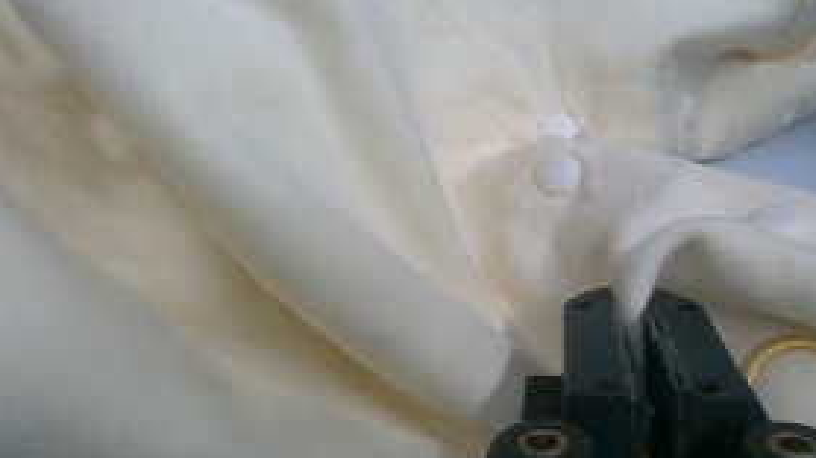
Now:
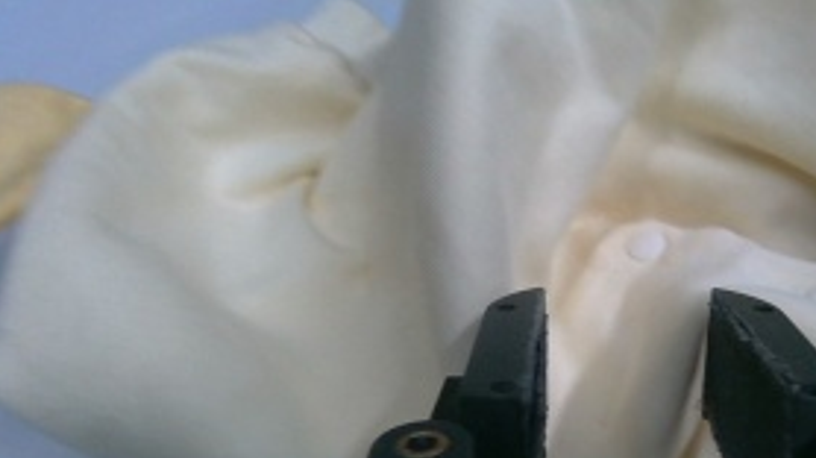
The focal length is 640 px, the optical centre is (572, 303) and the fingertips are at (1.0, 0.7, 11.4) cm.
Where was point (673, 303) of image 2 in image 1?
[608, 249]
